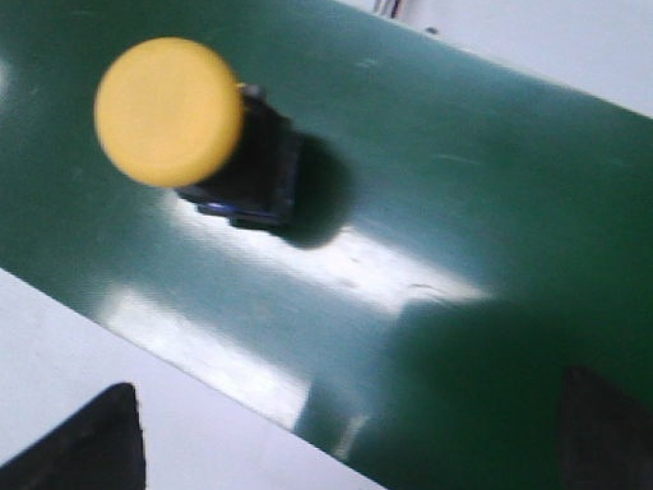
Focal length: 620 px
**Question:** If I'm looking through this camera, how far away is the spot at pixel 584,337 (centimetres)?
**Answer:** 19.8cm

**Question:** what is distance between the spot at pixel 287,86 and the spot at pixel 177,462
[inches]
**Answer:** 7.0in

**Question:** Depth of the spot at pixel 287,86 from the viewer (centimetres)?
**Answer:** 22.9cm

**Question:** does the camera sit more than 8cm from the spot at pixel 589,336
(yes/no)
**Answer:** yes

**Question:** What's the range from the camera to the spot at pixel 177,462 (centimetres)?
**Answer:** 29.1cm

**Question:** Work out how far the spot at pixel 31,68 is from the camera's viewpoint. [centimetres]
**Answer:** 25.2cm

